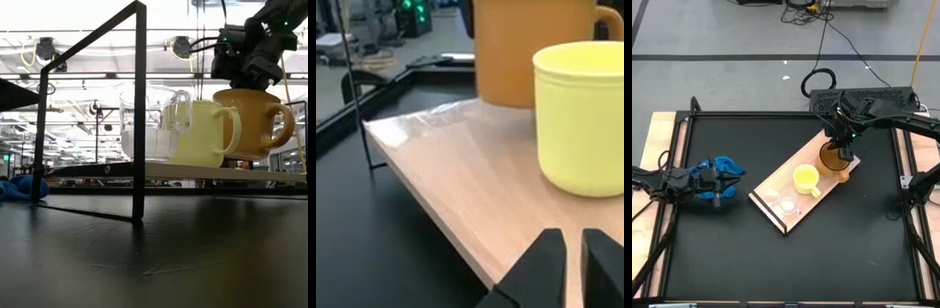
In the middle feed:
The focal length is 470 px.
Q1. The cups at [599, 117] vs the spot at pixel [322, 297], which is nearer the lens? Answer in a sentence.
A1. In the depth comparison of the cups at [599, 117] and the spot at pixel [322, 297], the closer one is the cups at [599, 117].

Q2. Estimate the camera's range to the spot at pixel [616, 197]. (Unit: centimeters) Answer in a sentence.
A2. In camera coordinates, the spot at pixel [616, 197] has a depth of 32.2 cm.

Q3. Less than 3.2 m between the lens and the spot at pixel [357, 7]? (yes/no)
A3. no

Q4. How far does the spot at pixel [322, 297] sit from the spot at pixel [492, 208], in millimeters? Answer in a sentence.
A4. The actual distance between the spot at pixel [492, 208] and the spot at pixel [322, 297] is close to 132 mm.

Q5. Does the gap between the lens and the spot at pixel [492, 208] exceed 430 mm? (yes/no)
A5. no

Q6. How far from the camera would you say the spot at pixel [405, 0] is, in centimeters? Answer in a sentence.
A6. From where the picture was taken, the spot at pixel [405, 0] is about 527.9 cm away.

